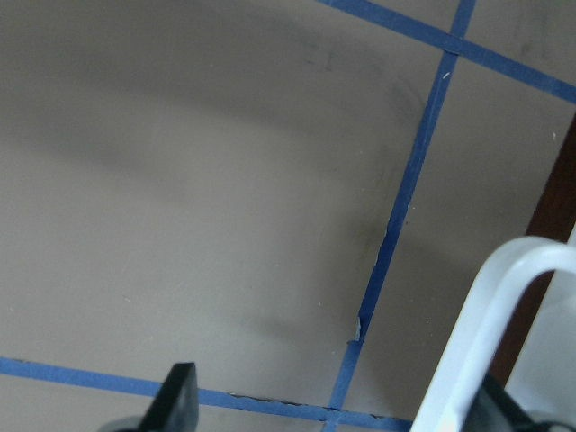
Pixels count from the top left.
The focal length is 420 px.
Estimate the distance that separates pixel (93, 158) and pixel (308, 127). (Unit: millimeters) Answer in a sentence. Answer: Between pixel (93, 158) and pixel (308, 127), the distance is 117 millimetres.
Estimate the distance that separates pixel (254, 290) and pixel (286, 329). (Unit: millimeters) Answer in a sentence. Answer: Between pixel (254, 290) and pixel (286, 329), the distance is 34 millimetres.
Estimate the distance that separates pixel (148, 260) and pixel (520, 134). (Unit: millimeters) Answer in a sentence. Answer: Between pixel (148, 260) and pixel (520, 134), the distance is 241 millimetres.
Compute the depth of pixel (93, 158) in camera coordinates. (Unit: millimeters) Answer in a sentence. Answer: In this image, the depth of pixel (93, 158) is roughly 217 millimetres.
How far from the camera would you say pixel (520, 134) is? (Unit: millimeters) Answer in a sentence. Answer: Seen from the camera, pixel (520, 134) lies at a depth of 264 millimetres.
